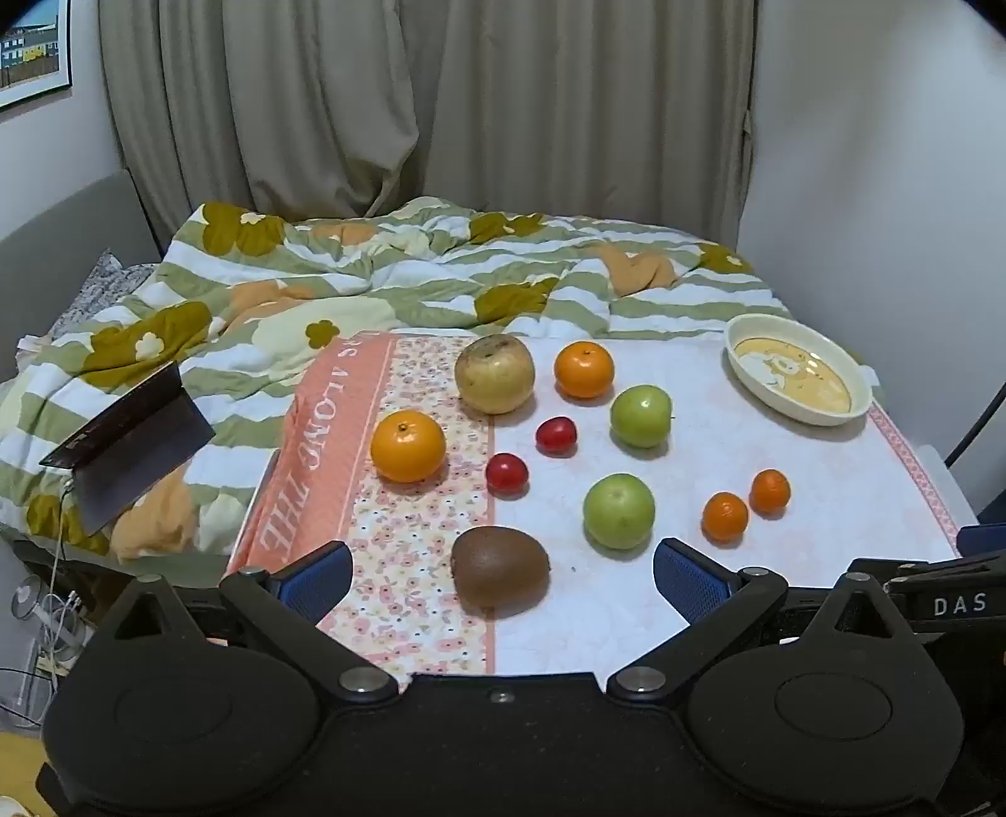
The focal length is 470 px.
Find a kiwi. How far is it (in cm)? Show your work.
Position in the image: (499, 569)
Edge pixels: (451, 566), (549, 566)
Size in pixels = 549 - 451 = 98 px
Real size ~ 6.2 cm
Distance from the camera = focal length * real size / size in pixels = 470 * 6.2 / 98 = 29.7 cm
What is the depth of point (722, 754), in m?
0.043
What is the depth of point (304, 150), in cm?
114.7
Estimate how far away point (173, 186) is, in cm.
115.0
